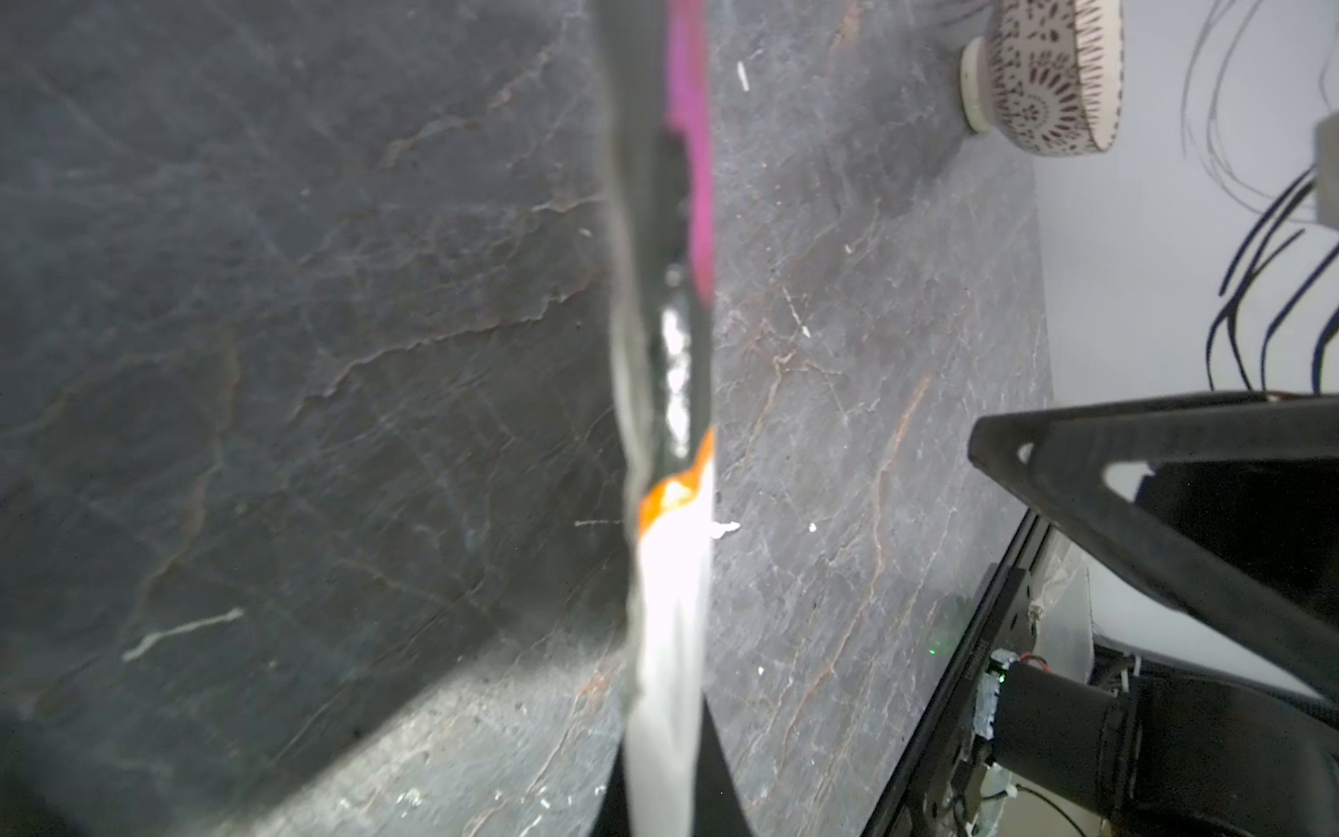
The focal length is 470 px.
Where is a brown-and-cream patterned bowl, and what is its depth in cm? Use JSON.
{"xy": [1043, 71], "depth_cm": 23.3}
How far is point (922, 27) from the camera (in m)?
0.25
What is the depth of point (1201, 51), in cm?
33.1
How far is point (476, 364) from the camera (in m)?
0.11
